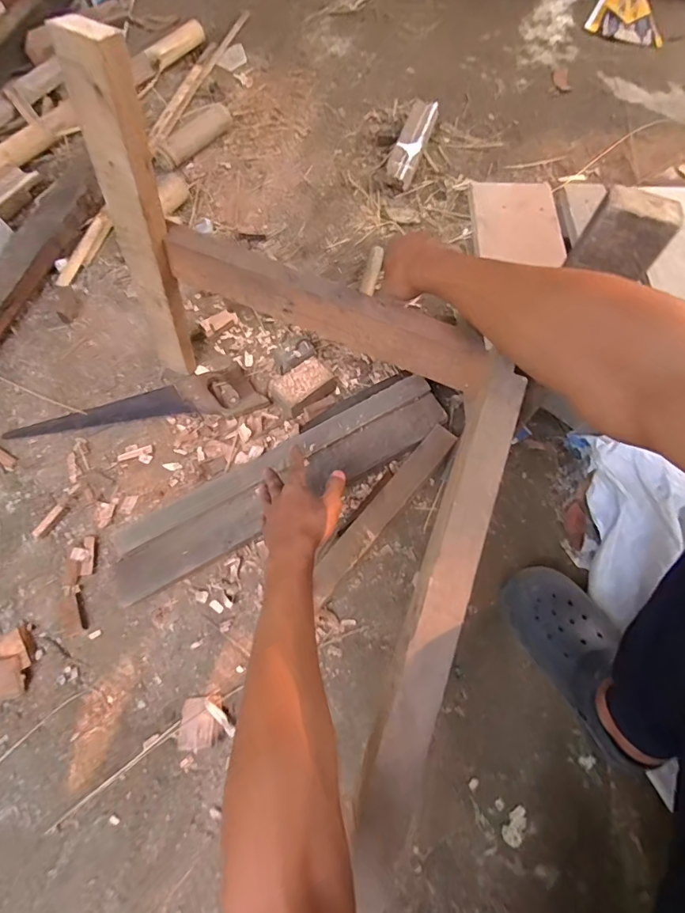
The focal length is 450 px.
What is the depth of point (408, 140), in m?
0.995
